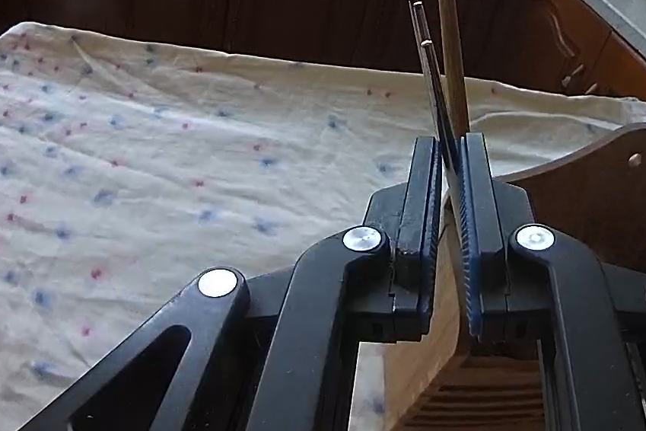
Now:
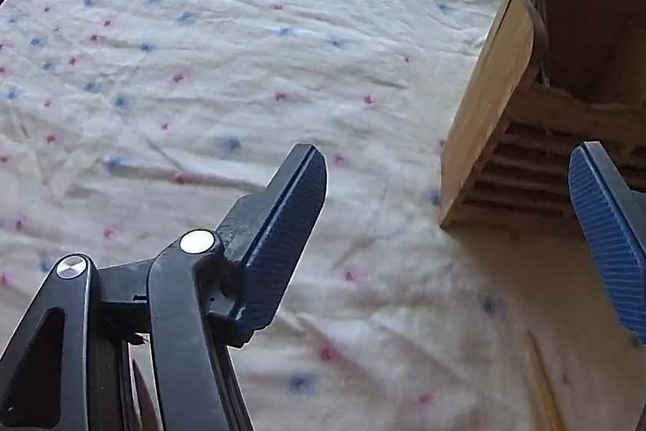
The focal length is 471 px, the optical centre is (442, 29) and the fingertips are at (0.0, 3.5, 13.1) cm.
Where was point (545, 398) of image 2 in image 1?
out of view
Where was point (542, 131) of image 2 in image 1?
[482, 385]
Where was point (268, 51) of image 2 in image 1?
[189, 241]
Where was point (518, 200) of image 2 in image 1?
[468, 420]
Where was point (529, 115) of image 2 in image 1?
[464, 381]
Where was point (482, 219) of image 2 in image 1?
out of view
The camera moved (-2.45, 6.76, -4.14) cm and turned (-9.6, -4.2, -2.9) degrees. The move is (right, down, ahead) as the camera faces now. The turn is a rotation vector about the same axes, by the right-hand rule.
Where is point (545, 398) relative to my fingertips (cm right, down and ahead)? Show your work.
Same point in image 1: out of view, so can't triangulate
Estimated depth ~ 17.8 cm
Right of the camera ~ 5.2 cm
Down from the camera ~ 18.5 cm
Offset = (right, down, depth) - fingertips = (5.2, 18.5, 17.8) - (0.0, 3.5, 13.1) = (5.2, 15.0, 4.7) cm
Between the fingers? no
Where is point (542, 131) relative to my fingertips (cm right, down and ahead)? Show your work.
Same point in image 1: (482, 385)
Lens distortion: too large to triangulate
Estimated depth ~ 20.4 cm
Right of the camera ~ 4.5 cm
Down from the camera ~ 4.6 cm
Offset = (right, down, depth) - fingertips = (4.5, 4.6, 20.4) - (0.0, 3.5, 13.1) = (4.5, 1.1, 7.3) cm
Between the fingers? no
